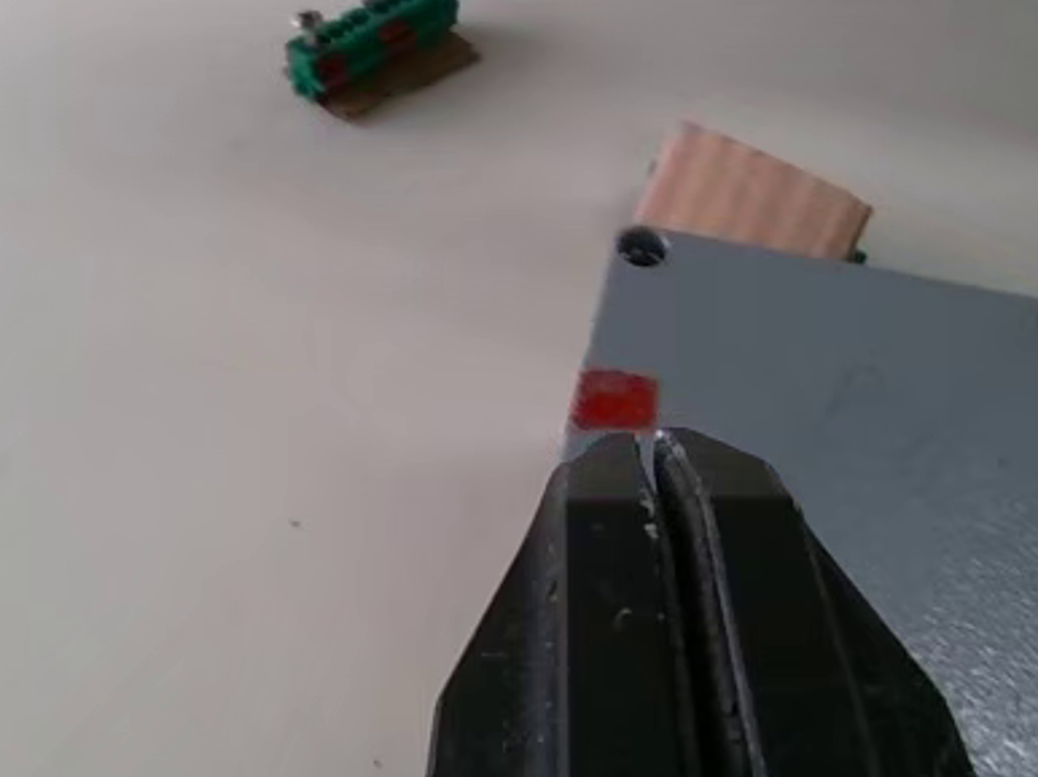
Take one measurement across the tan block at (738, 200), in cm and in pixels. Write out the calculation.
Real span: about 4.4 cm
Edge pixels: (655, 170), (857, 243)
Apparent span = sqrt((857 - 655)^2 + (243 - 170)^2) = 215 px
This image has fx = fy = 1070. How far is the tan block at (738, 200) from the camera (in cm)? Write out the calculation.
Depth = focal length * real span / apparent span = 1070 * 4.4 / 215 = 21.9 cm
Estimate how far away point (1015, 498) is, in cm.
14.2
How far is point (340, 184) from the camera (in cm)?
24.4
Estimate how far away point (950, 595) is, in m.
0.134
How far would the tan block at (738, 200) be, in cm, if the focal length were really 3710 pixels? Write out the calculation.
Depth = focal length * real span / apparent span = 3710 * 4.4 / 215 = 75.9 cm
